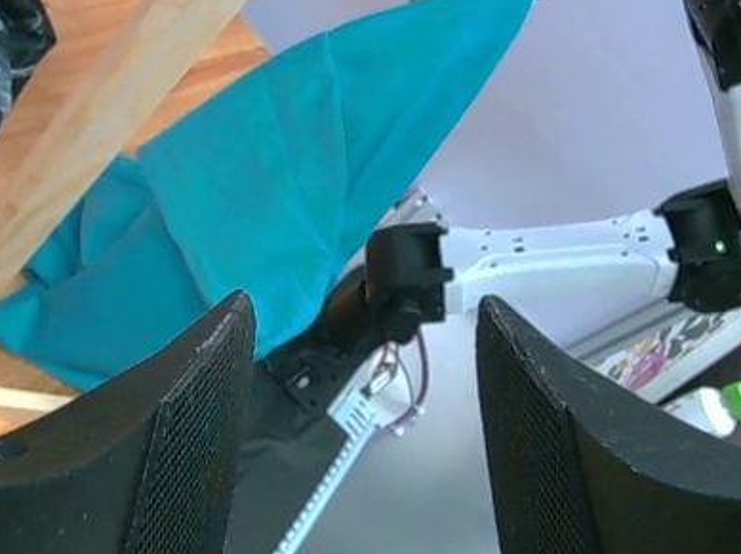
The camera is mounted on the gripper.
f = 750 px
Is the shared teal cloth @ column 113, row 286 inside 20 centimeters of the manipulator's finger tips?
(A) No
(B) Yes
A
